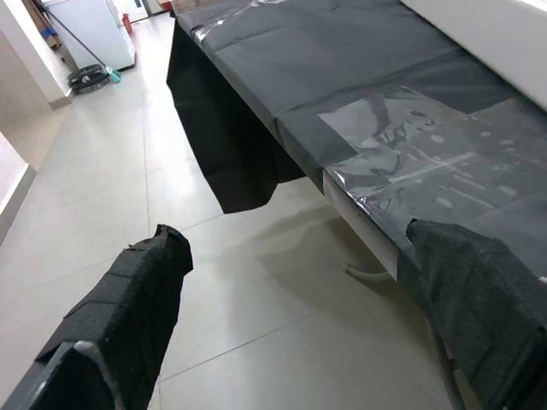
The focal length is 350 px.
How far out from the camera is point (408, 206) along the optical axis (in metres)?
0.140

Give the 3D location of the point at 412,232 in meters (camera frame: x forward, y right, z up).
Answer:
(0.100, 0.038, -0.008)

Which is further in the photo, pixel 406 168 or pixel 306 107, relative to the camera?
pixel 306 107

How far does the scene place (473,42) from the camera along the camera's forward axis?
0.757ft

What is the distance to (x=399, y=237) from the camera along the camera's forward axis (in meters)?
0.125

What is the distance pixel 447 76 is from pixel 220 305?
2.885ft

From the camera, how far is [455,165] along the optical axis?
15.7cm

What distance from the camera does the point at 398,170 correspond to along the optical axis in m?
0.158

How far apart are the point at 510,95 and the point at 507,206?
93 mm

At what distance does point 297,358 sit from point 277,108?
2.386ft

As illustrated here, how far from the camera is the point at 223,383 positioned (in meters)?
0.807

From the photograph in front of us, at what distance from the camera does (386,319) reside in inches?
33.28

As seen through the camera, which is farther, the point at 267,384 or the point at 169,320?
the point at 267,384

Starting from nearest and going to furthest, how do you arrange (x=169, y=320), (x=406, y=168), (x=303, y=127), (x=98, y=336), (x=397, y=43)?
(x=98, y=336) → (x=169, y=320) → (x=406, y=168) → (x=303, y=127) → (x=397, y=43)

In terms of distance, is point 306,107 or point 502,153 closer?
point 502,153

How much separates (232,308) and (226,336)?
0.266 ft

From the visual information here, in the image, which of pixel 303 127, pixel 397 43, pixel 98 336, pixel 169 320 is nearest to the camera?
pixel 98 336

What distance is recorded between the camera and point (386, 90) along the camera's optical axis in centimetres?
21.6

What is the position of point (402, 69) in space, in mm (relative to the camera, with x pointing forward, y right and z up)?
(234, 81, 91)

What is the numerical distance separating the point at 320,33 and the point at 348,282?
29.01 inches

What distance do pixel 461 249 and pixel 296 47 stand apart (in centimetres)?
27.4

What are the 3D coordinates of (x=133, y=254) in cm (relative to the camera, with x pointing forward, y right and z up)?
(8.3, -3.5, -1.2)

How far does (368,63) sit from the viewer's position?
25.0 centimetres
